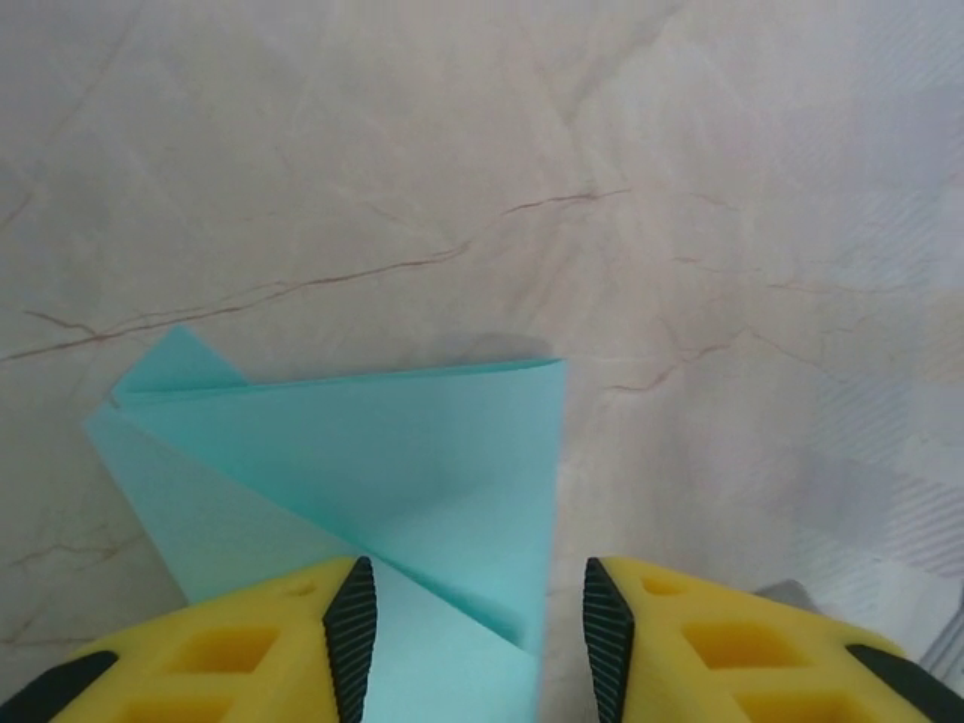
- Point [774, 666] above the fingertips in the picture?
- no
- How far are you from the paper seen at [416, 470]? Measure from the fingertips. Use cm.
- 2.4 cm
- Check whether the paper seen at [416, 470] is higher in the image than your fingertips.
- yes
